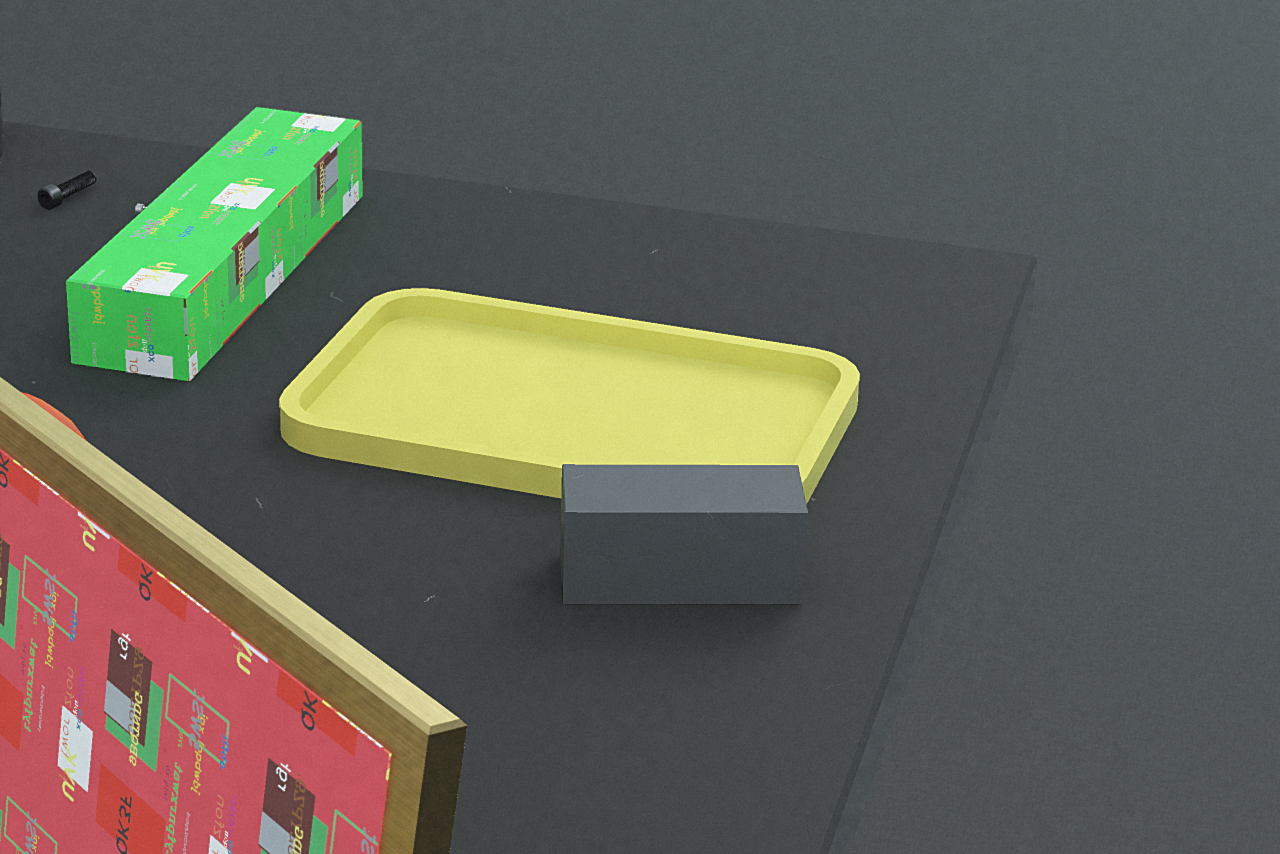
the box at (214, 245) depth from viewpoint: 108.7 centimetres
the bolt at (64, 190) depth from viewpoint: 120.2 centimetres
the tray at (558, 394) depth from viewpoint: 105.7 centimetres
